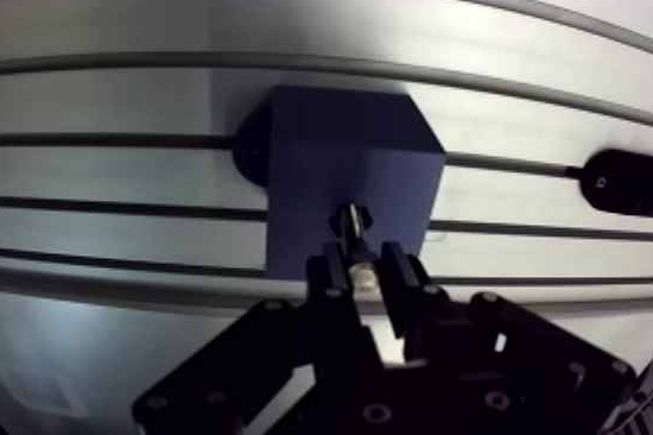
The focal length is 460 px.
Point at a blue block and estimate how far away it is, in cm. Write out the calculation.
Pixel: (356, 155)
Edge pixels: (265, 187), (441, 149)
Size in the image = √((441 − 265)² + (187 − 149)²) = 180 px
True size ≈ 7.7 cm
Distance from the camera = focal length × true size / size in the image = 460 × 7.7 / 180 = 19.7 cm
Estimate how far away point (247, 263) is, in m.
0.311
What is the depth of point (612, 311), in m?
0.331
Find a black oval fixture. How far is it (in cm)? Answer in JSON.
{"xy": [634, 184], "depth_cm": 24.3}
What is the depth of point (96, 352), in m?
0.362
